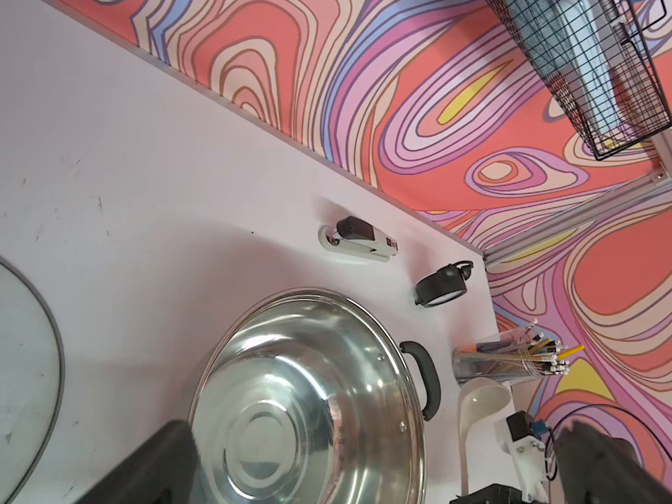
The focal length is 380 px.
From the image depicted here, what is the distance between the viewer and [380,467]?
1.454 feet

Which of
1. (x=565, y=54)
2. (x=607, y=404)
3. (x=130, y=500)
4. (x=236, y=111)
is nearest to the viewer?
(x=130, y=500)

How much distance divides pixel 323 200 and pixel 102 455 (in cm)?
41.3

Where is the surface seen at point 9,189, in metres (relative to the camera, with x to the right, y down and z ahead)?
(-0.287, -0.054, 0.374)

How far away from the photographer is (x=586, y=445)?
8.2 centimetres

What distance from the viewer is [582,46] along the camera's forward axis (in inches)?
13.42

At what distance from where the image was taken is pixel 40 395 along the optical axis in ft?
1.109

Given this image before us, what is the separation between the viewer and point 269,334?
1.403 ft

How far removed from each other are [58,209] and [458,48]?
524mm

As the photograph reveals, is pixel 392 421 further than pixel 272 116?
No

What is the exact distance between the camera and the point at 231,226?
50.9cm

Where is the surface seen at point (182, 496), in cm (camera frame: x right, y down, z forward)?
(-3.6, 5.5, 10.1)

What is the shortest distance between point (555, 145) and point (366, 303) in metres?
0.473

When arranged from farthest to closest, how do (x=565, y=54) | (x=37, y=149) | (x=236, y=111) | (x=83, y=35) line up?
1. (x=236, y=111)
2. (x=83, y=35)
3. (x=37, y=149)
4. (x=565, y=54)

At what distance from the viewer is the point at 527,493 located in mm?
441

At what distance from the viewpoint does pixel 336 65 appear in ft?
1.818

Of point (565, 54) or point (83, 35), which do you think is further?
point (83, 35)

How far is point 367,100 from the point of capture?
0.604 m

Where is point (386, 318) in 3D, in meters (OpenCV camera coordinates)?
(0.088, 0.101, 0.634)

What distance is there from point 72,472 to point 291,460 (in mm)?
201

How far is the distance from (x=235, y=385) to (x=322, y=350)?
99 millimetres

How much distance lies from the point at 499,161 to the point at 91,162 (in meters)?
0.664

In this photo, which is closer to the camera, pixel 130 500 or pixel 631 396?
pixel 130 500
